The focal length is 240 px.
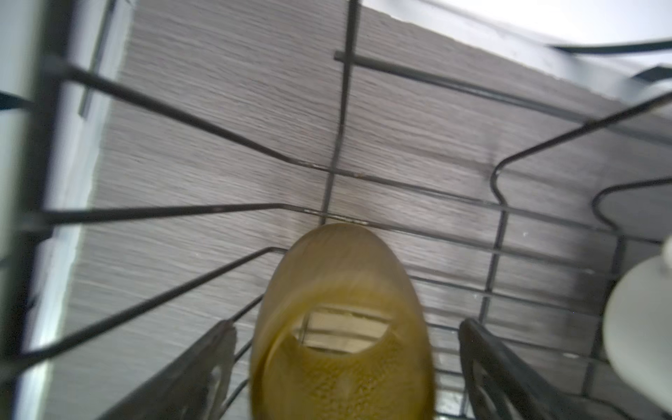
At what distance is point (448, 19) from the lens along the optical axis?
0.163 metres

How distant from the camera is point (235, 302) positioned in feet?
0.518

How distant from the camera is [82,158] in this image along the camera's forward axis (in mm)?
147

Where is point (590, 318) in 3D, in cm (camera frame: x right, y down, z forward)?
(17.6, 7.8, 16.6)

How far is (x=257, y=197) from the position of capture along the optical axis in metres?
0.156

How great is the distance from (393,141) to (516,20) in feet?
0.389

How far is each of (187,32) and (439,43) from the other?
168mm

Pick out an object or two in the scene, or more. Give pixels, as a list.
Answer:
- amber-brown glass [341, 327]

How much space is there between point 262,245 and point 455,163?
14.1 centimetres

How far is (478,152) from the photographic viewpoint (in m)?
0.163

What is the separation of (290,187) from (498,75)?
0.162 meters

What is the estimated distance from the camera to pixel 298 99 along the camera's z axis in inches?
6.14

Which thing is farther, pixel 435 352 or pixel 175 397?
pixel 435 352

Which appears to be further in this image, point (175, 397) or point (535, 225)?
point (535, 225)

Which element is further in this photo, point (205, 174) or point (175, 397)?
point (205, 174)

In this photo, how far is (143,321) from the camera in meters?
0.155

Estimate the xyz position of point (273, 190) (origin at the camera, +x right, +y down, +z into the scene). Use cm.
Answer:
(-4.6, -0.7, 15.6)

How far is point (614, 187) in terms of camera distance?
0.166 meters
